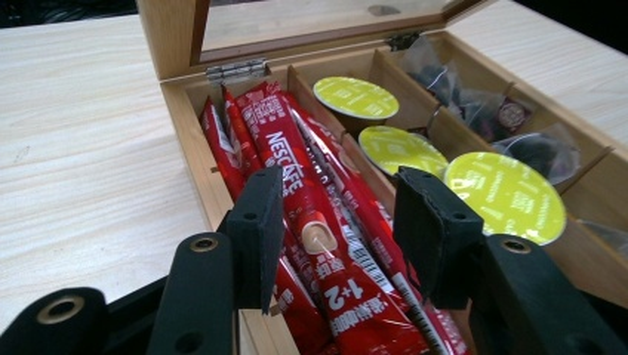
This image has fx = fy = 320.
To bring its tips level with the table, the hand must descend 9.8 centimeters.
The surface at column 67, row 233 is 0.0 centimeters above the table.
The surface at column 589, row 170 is 5.9 centimeters above the table.
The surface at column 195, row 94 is 7.0 centimeters above the table.
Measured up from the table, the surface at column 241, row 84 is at 7.2 centimeters.
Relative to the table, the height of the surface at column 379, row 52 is 7.5 centimeters.
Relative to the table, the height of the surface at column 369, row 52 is 7.4 centimeters.
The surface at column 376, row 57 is 7.1 centimeters above the table.
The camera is 18.8 centimeters above the table.
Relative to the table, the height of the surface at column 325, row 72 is 6.7 centimeters.
